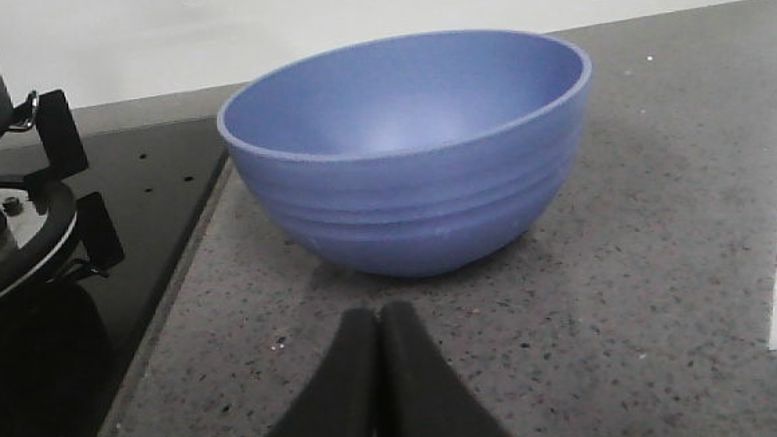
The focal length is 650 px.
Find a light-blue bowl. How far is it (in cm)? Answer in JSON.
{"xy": [409, 154], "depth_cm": 19.9}
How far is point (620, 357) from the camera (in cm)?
21.2
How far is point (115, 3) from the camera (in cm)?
55.8
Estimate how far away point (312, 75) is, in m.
0.326
